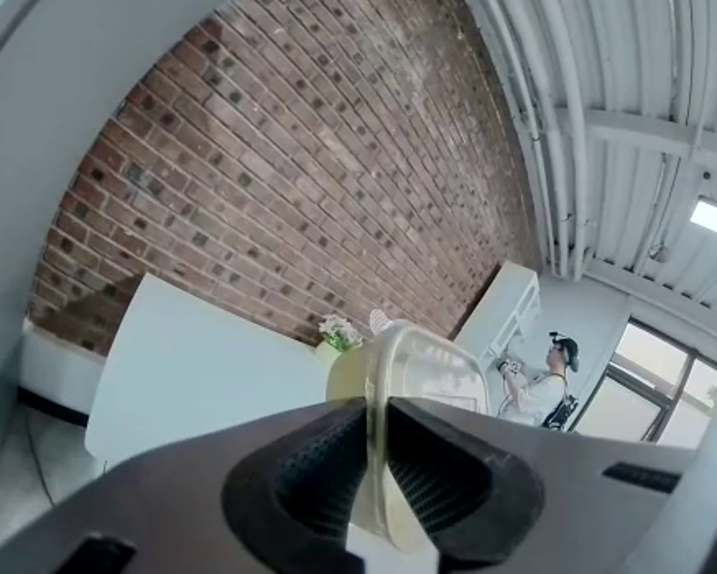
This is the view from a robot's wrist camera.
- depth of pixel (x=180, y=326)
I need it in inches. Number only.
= 21.4
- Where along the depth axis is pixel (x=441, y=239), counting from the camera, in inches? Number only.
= 48.8
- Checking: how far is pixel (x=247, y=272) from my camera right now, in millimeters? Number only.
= 795
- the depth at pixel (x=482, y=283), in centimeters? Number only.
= 168.0
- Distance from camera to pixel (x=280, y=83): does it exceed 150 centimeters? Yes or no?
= no
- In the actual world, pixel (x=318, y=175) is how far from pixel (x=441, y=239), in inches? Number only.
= 29.2
